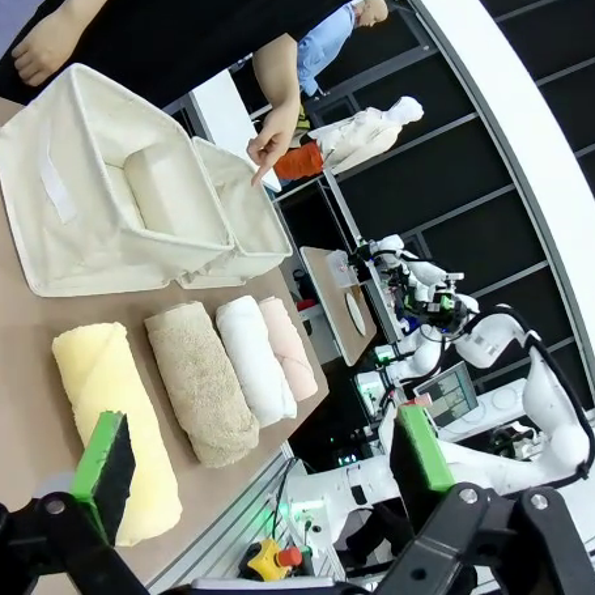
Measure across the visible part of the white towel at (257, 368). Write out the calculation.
Actual size ≈ 20.8 cm
Opposite edges: (232, 302), (277, 420)
Size in the image = √((277 - 232)² + (420 - 302)²) = 126 px
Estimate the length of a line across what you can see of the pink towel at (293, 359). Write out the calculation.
Actual size ≈ 20.7 cm
Opposite edges: (267, 300), (309, 395)
Size in the image = √((309 - 267)² + (395 - 300)²) = 104 px
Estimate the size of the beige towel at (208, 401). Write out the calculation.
Actual size ≈ 20.3 cm
Opposite edges: (167, 310), (235, 460)
Size in the image = √((235 - 167)² + (460 - 310)²) = 165 px
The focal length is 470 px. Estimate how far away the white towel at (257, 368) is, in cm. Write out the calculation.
Depth = focal length · actual size / size in the image = 470 · 20.8 / 126 = 77.6 cm
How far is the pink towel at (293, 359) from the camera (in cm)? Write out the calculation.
Depth = focal length · actual size / size in the image = 470 · 20.7 / 104 = 93.5 cm
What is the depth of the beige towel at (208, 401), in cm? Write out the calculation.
Depth = focal length · actual size / size in the image = 470 · 20.3 / 165 = 57.8 cm
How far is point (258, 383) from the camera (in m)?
0.755
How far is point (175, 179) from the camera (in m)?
0.693
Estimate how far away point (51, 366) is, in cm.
44.1
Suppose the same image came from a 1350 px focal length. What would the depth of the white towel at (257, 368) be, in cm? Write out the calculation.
Depth = focal length · actual size / size in the image = 1350 · 20.8 / 126 = 222.9 cm
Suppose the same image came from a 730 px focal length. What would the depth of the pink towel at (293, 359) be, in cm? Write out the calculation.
Depth = focal length · actual size / size in the image = 730 · 20.7 / 104 = 145.3 cm
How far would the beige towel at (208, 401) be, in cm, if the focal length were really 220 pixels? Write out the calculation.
Depth = focal length · actual size / size in the image = 220 · 20.3 / 165 = 27.1 cm
